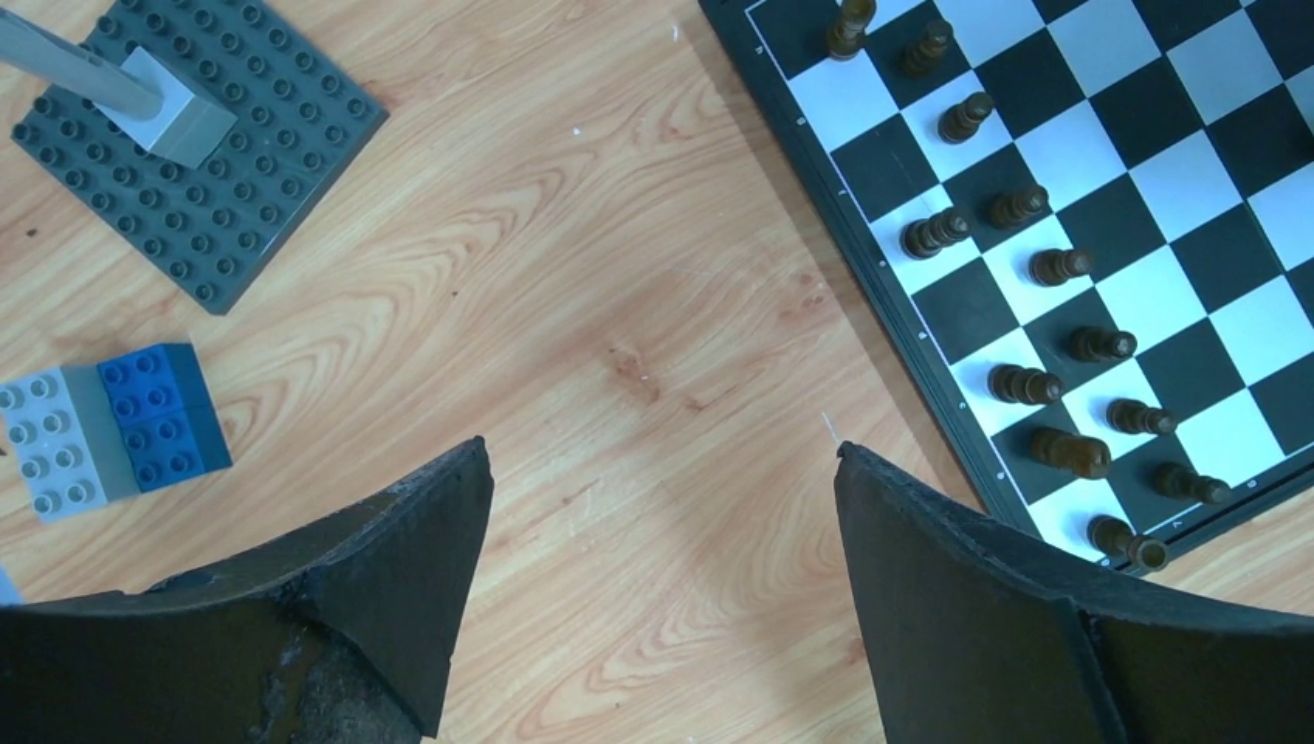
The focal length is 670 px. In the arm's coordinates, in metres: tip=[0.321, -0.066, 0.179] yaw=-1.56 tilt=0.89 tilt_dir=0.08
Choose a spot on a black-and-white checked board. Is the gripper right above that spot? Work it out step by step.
Black-and-white checked board: pixel (1152, 92)
Spot straight below the gripper: (690, 414)
Offset right in the image ≈ 0.195 m
Offset up in the image ≈ 0.142 m
Image right, in the arm's axes = (cos(yaw), sin(yaw)) = (cos(-1.56), sin(-1.56)) = (0.011, -1.000)
Image up, in the arm's axes = (-sin(yaw), cos(yaw)) = (1.000, 0.011)
Move = offset right × image right + offset up × image up = 0.195 × (0.011, -1.000) + 0.142 × (1.000, 0.011) = (0.144, -0.193) m
Goal = tip + move = (0.321, -0.066) + (0.144, -0.193) = (0.465, -0.259) m
Distance to move = √(0.144² + (-0.193)²) = 0.241 m
Lined up (within 0.02 m)? 0.241 ≥ 0.02, so no
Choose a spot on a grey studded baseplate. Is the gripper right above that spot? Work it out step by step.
Grey studded baseplate: pixel (206, 217)
Spot straight below the gripper: (690, 414)
Offset right in the image ≈ -0.230 m
Offset up in the image ≈ 0.090 m
Image right, in the arm's axes = (cos(yaw), sin(yaw)) = (cos(-1.56), sin(-1.56)) = (0.011, -1.000)
Image up, in the arm's axes = (-sin(yaw), cos(yaw)) = (1.000, 0.011)
Move = offset right × image right + offset up × image up = -0.230 × (0.011, -1.000) + 0.090 × (1.000, 0.011) = (0.087, 0.231) m
Goal = tip + move = (0.321, -0.066) + (0.087, 0.231) = (0.408, 0.165) m
Distance to move = √(0.087² + 0.231²) = 0.247 m
Lined up (within 0.02 m)? 0.247 ≥ 0.02, so no
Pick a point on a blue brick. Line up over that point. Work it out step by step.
Blue brick: pixel (175, 445)
Spot straight below the gripper: (690, 414)
Offset right in the image ≈ -0.238 m
Offset up in the image ≈ -0.017 m
Image right, in the arm's axes = (cos(yaw), sin(yaw)) = (cos(-1.56), sin(-1.56)) = (0.011, -1.000)
Image up, in the arm's axes = (-sin(yaw), cos(yaw)) = (1.000, 0.011)
Move = offset right × image right + offset up × image up = -0.238 × (0.011, -1.000) + (-0.017) × (1.000, 0.011) = (-0.020, 0.238) m
Goal = tip + move = (0.321, -0.066) + (-0.020, 0.238) = (0.301, 0.172) m
Distance to move = √((-0.020)² + 0.238²) = 0.239 m
Lined up before the move (within 0.02 m)? 0.239 ≥ 0.02, so no
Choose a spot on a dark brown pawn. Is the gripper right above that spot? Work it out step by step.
Dark brown pawn: pixel (1020, 386)
Spot straight below the gripper: (690, 414)
Offset right in the image ≈ 0.132 m
Offset up in the image ≈ 0.017 m
Image right, in the arm's axes = (cos(yaw), sin(yaw)) = (cos(-1.56), sin(-1.56)) = (0.011, -1.000)
Image up, in the arm's axes = (-sin(yaw), cos(yaw)) = (1.000, 0.011)
Move = offset right × image right + offset up × image up = 0.132 × (0.011, -1.000) + 0.017 × (1.000, 0.011) = (0.018, -0.132) m
Goal = tip + move = (0.321, -0.066) + (0.018, -0.132) = (0.339, -0.198) m
Distance to move = √(0.018² + (-0.132)²) = 0.133 m
Lined up (within 0.02 m)? 0.133 ≥ 0.02, so no
